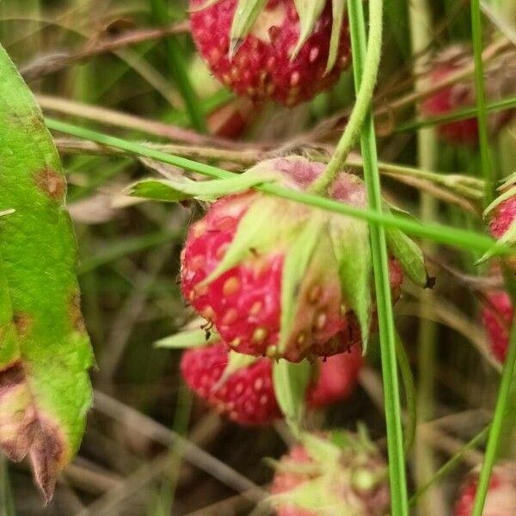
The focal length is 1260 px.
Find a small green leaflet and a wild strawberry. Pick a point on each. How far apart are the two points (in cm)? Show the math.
Small green leaflet: at (194, 187), depth ≈ 7.8 cm
Wild strawberry: at (285, 269), depth ≈ 7.4 cm
Difference across the image ≈ 0.8 cm
Depth difference = 7.8 - 7.4 = 0.4 cm
Distance = √(difference across the image² + depth difference²) = √(0.8² + 0.4²) = 0.9 cm
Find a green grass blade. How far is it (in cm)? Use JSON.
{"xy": [297, 197], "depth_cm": 7.4}
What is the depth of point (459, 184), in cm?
9.5
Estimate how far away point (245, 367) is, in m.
0.102
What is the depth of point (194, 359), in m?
0.107
